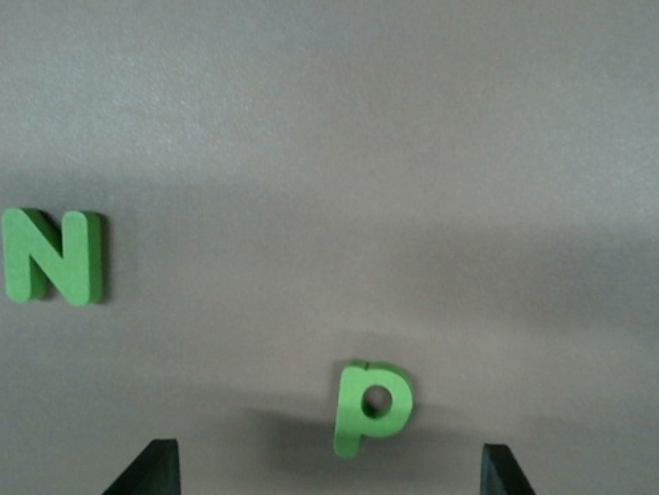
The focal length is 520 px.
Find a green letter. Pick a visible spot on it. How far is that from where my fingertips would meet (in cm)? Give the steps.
Where the fingertips would meet: at (331, 468), depth ≈ 16.4 cm
Green letter: at (36, 254), depth ≈ 16.7 cm
Ahead = object depth - fingertip depth = 16.7 - 16.4 = 0.3 cm
Right of the fingertips ≈ -9.7 cm
Down from the fingertips ≈ -6.9 cm
Total distance = √(ahead² + right² + down²) = √(0.3² + (-9.7)² + (-6.9)²) = 11.9 cm
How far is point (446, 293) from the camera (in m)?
0.169
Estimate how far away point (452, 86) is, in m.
0.159
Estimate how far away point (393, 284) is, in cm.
17.0
